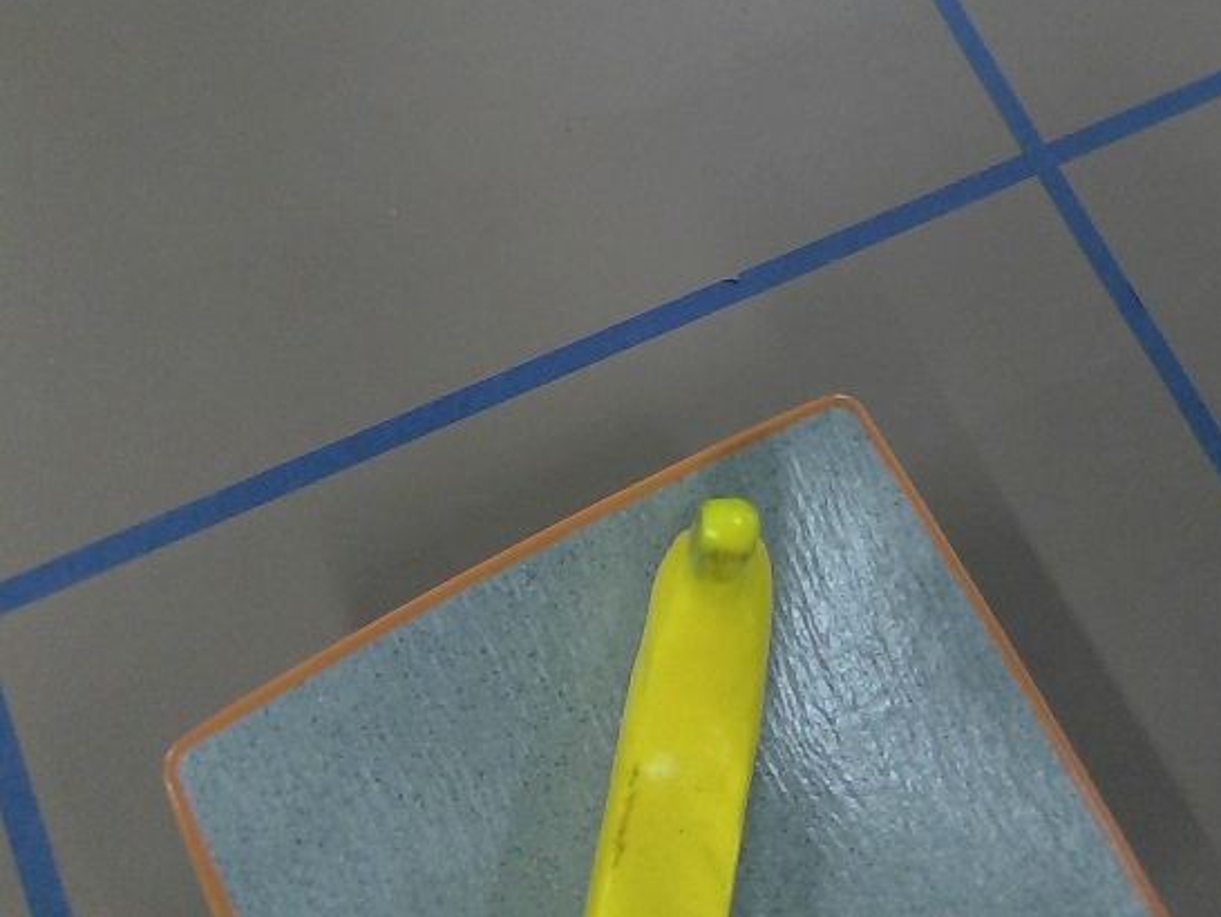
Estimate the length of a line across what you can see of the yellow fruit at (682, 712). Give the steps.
Actual size ~ 3.4 cm
Opposite edges: (627, 703), (760, 725)
Size in the image = sqrt((760 - 627)**2 + (725 - 703)**2) = 135 px
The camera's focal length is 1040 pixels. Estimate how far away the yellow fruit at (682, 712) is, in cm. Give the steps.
Depth = focal length * actual size / size in the image = 1040 * 3.4 / 135 = 26.2 cm
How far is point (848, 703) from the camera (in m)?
0.289
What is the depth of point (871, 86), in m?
0.411
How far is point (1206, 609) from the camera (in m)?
0.368
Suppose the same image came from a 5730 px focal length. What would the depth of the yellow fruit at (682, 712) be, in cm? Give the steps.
Depth = focal length * actual size / size in the image = 5730 * 3.4 / 135 = 144.3 cm
